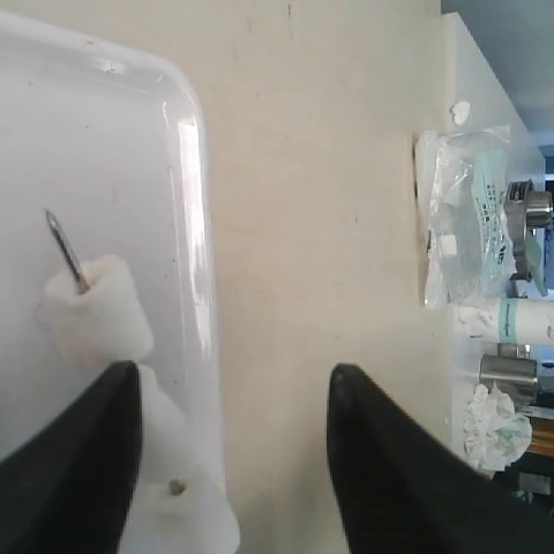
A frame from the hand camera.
I need to move sideways to line up with the metal skewer, and the move is 7 centimetres to the left.
Along where the gripper points, the separation between its tips and the metal skewer is 10 centimetres.
